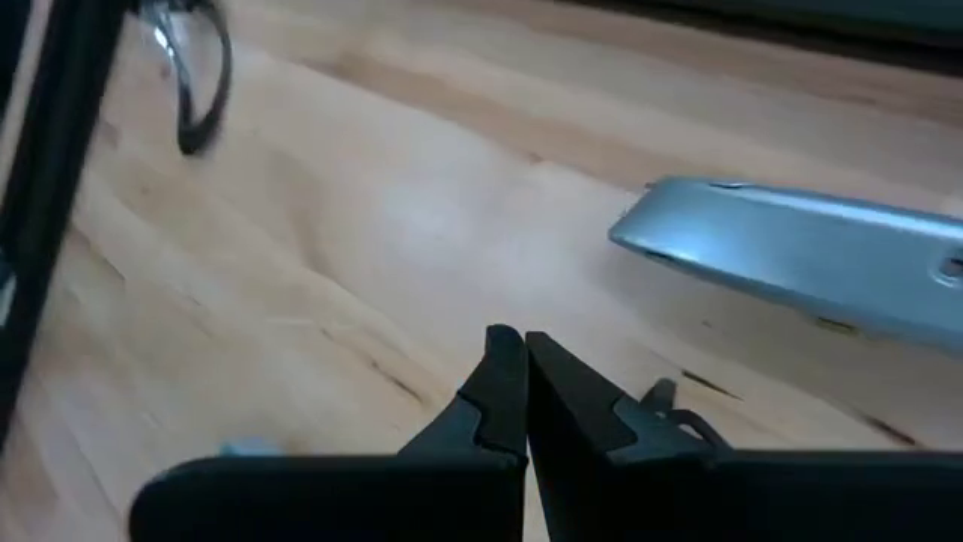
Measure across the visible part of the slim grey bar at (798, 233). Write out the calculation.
Actual span ~ 2.8 cm
Endpoints: (782, 303), (809, 191)
Span in the image = sqrt((809 - 782)**2 + (303 - 191)**2) = 115 px
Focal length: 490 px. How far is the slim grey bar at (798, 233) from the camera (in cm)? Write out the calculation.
Depth = focal length * actual span / span in the image = 490 * 2.8 / 115 = 11.9 cm
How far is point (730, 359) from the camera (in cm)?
14.1
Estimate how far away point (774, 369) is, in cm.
13.5
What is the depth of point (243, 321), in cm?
25.9
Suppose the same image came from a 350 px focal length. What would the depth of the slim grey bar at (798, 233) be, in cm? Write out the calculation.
Depth = focal length * actual span / span in the image = 350 * 2.8 / 115 = 8.5 cm
